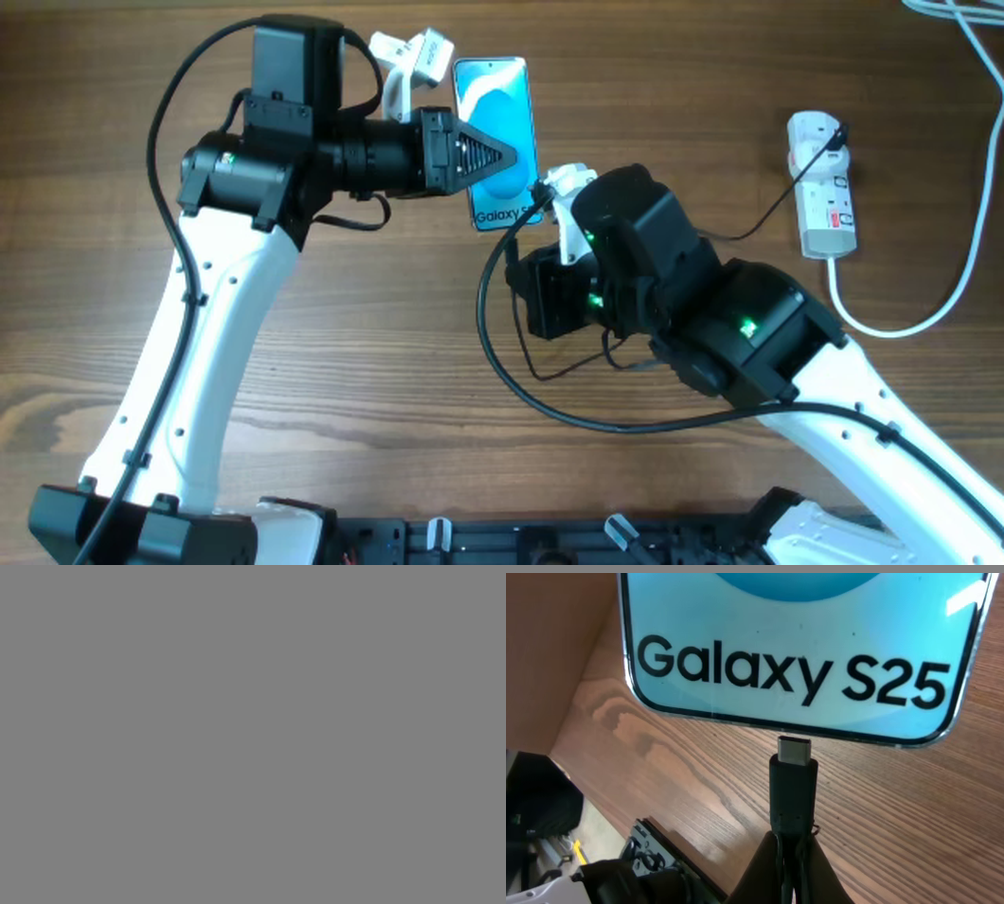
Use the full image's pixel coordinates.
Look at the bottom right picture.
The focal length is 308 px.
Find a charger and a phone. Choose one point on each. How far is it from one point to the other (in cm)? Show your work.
Charger: at (793, 786), depth ≈ 8.5 cm
Phone: at (803, 639), depth ≈ 5.8 cm
Offset in the image plane ≈ 3.2 cm
Depth offset = 8.5 - 5.8 = 2.7 cm
Distance = sqrt(offset in the image plane^2 + depth offset^2) = sqrt(3.2^2 + 2.7^2) = 4.2 cm
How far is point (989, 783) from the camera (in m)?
0.298
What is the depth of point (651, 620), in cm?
6.2
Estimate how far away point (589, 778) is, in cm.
62.4
